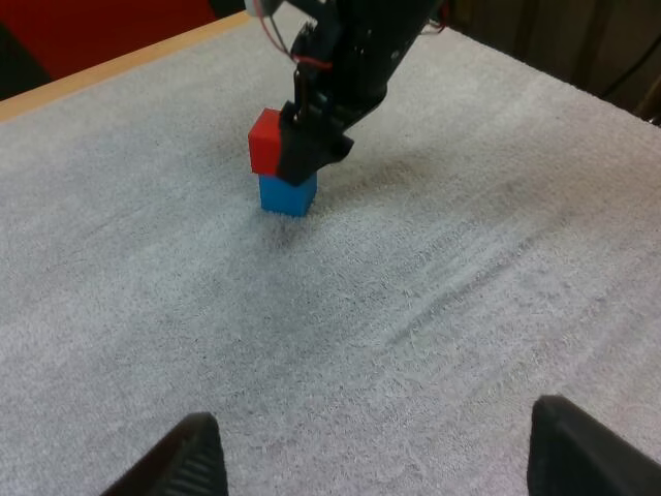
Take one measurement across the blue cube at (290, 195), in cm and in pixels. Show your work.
Real size ≈ 4.6 cm
Edges: (260, 197), (314, 195)
Apparent size = √((314 − 260)² + (197 − 195)²) = 54 px
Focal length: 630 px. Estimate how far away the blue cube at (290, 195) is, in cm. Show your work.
Distance from the camera = focal length × real size / apparent size = 630 × 4.6 / 54 = 53.7 cm
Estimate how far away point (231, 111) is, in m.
0.653
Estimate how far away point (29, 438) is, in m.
0.398
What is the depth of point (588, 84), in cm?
148.7
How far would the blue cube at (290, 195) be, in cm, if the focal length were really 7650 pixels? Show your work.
Distance from the camera = focal length × real size / apparent size = 7650 × 4.6 / 54 = 651.7 cm
